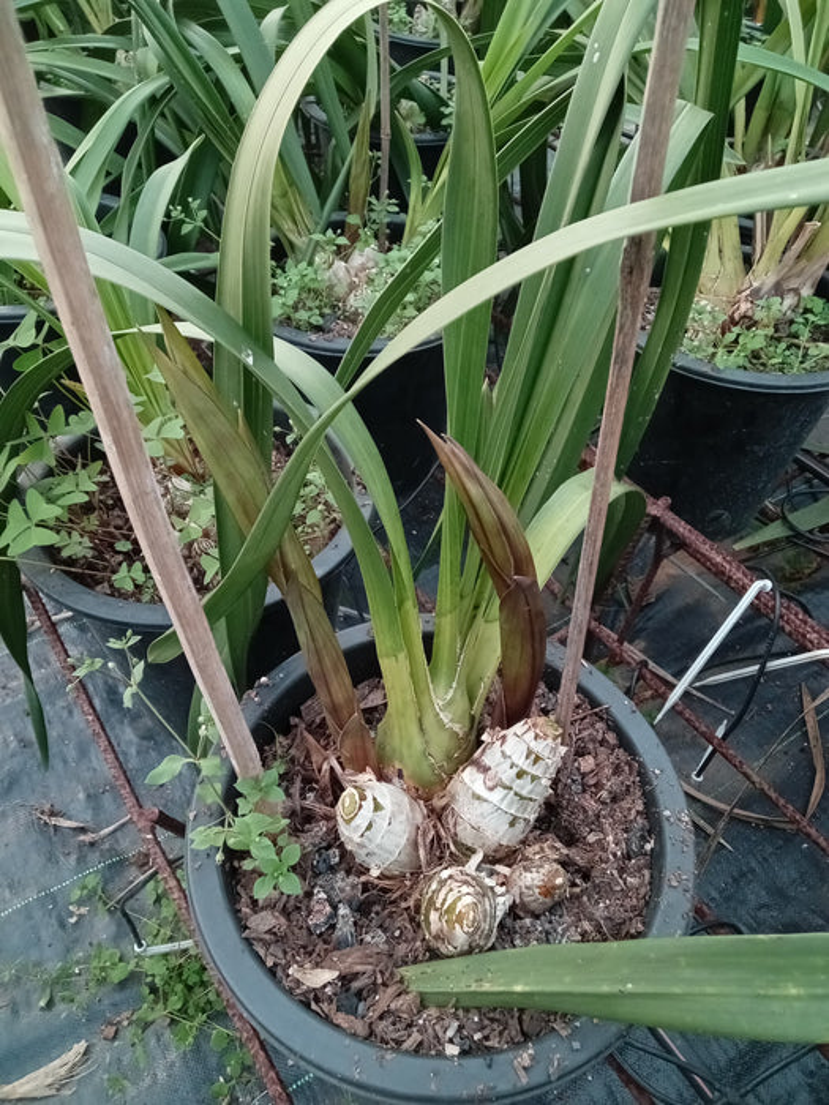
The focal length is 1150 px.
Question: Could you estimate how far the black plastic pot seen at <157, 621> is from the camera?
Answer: 29.7 in.

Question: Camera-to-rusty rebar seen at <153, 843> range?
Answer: 27.4 in.

